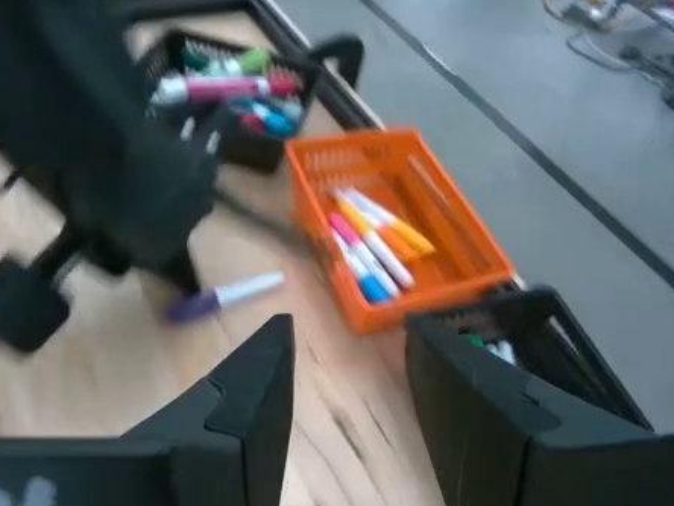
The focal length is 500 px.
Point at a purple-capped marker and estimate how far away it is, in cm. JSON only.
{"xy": [220, 297], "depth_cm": 34.3}
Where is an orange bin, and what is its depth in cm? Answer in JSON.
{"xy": [380, 161], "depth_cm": 41.1}
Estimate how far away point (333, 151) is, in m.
0.386
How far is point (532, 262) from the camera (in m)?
1.558
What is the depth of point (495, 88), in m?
2.176
